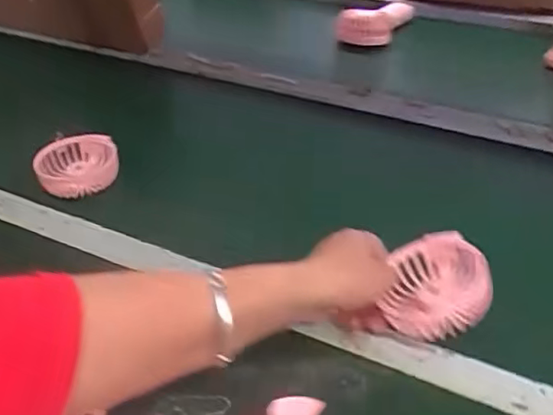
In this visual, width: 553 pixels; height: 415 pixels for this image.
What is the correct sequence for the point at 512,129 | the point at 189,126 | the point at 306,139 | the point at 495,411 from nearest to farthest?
the point at 495,411
the point at 512,129
the point at 306,139
the point at 189,126

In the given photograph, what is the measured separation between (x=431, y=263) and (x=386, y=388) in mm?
116

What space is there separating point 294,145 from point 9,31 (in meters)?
0.516

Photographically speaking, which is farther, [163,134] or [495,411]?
[163,134]

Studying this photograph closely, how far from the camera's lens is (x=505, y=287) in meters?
0.879

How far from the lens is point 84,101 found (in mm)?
1032

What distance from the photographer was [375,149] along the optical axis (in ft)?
2.698

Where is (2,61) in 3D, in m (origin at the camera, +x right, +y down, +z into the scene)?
(-0.482, -0.257, 1.076)

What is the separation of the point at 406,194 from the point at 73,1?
54.3cm

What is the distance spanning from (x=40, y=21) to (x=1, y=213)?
0.418 metres

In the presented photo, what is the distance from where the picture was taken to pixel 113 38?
2.888ft

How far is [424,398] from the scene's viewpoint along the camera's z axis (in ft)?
1.477

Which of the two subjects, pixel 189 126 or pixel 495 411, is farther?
pixel 189 126

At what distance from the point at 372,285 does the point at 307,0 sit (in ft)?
2.720

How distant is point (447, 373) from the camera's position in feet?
1.525

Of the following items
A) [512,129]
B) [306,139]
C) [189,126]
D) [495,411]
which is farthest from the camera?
[189,126]

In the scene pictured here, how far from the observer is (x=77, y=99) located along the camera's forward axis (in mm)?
1038

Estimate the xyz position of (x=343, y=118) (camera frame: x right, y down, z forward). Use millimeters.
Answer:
(92, -122, 829)

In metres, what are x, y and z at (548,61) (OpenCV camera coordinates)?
(0.405, -0.217, 0.891)

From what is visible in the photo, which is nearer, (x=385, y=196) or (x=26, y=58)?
(x=385, y=196)

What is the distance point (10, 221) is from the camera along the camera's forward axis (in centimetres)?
62.7

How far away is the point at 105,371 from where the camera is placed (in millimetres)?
356

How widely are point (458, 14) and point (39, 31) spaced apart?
700 mm
